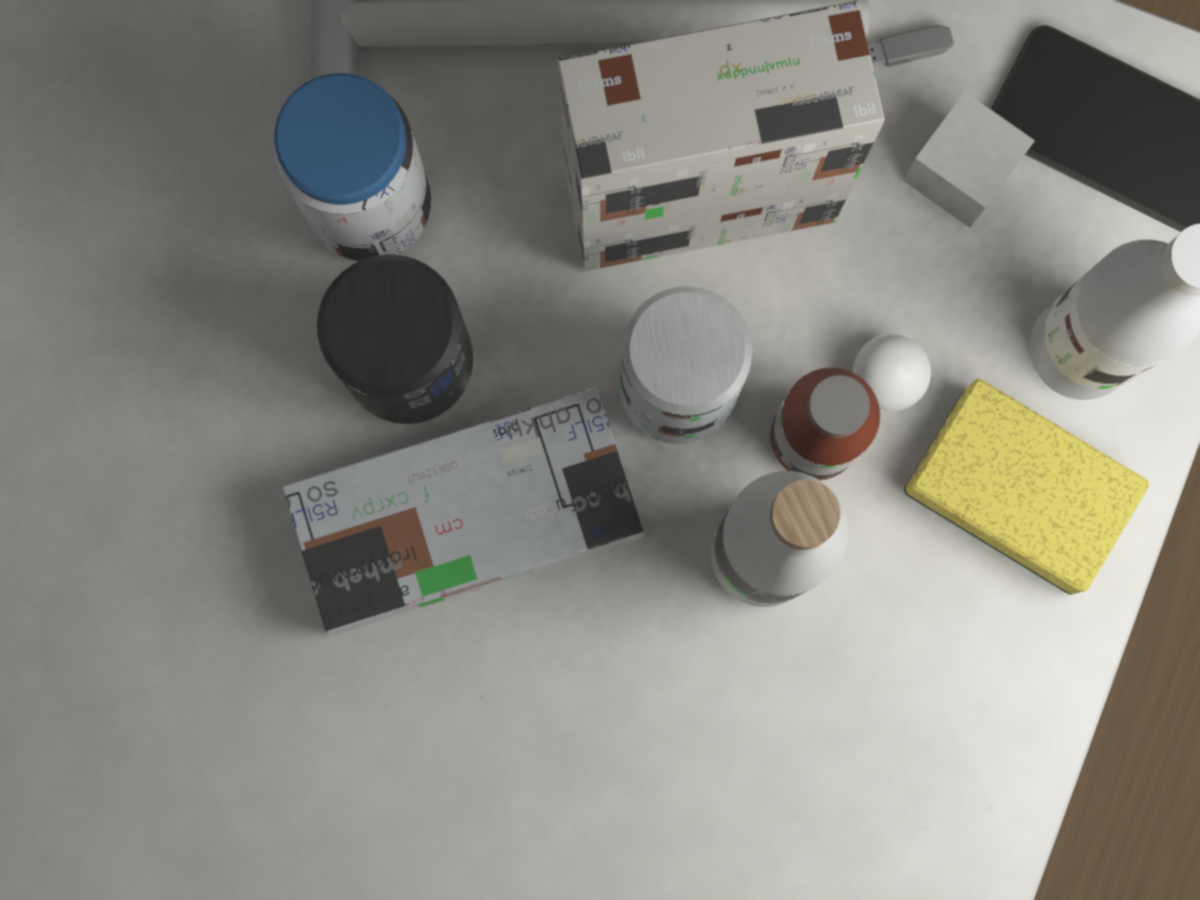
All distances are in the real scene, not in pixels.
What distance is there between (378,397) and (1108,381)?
1.266ft

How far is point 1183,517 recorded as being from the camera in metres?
2.009

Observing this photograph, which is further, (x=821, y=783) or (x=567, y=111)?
(x=821, y=783)

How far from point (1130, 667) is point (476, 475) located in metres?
1.103

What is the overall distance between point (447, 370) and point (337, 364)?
0.057m

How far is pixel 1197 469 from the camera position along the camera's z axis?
2016mm

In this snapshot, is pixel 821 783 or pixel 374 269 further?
pixel 821 783

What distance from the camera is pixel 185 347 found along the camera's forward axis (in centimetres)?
113.0

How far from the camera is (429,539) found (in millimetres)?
1080

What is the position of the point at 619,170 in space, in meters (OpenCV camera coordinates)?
(0.009, -0.131, 0.937)

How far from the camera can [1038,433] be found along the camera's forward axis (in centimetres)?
109.1

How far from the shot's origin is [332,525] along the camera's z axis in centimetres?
108.1

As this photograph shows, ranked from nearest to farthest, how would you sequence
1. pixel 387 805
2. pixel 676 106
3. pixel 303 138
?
pixel 676 106, pixel 303 138, pixel 387 805

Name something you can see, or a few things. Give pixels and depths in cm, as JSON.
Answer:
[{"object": "jar", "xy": [352, 166], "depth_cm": 100.3}, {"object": "sponge", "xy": [1026, 487], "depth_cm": 108.7}]

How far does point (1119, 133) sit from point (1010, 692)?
0.324 meters

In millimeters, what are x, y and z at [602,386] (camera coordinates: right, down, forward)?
(1, -36, 1127)

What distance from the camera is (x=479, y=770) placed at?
1100mm

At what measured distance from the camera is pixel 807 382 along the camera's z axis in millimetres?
1037
